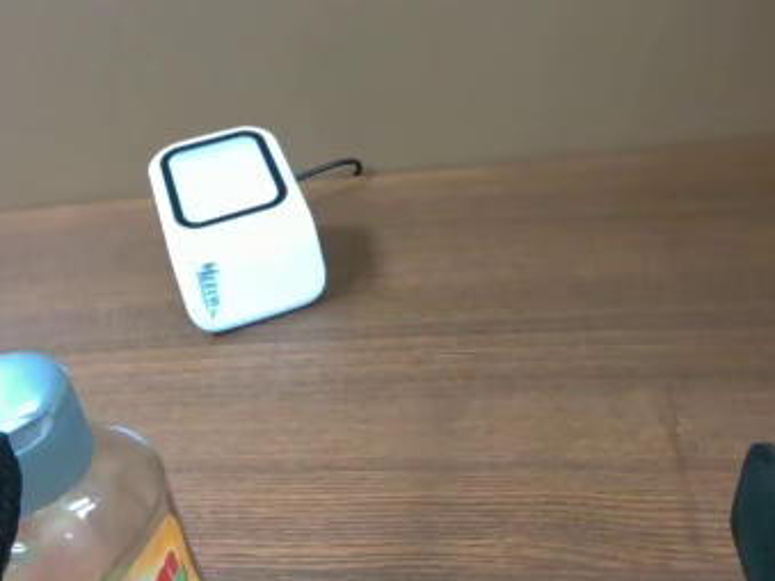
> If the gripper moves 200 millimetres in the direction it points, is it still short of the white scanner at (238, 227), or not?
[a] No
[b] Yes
b
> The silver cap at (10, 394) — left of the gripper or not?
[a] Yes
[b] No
a
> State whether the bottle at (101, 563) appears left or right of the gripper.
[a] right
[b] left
b
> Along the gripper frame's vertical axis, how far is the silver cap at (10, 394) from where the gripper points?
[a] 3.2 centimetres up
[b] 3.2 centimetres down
b
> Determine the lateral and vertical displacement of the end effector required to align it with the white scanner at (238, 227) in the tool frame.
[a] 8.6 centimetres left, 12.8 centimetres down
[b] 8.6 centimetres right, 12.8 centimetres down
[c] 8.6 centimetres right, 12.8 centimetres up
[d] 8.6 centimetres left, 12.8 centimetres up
a
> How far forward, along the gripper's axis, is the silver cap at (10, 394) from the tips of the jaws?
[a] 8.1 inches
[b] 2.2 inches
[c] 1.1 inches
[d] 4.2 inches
b
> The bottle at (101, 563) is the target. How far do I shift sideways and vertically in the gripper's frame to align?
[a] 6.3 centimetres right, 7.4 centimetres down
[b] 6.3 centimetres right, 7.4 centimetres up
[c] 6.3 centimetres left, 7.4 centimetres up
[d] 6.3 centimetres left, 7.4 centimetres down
d
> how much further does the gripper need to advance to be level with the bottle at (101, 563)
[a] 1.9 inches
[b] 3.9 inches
a
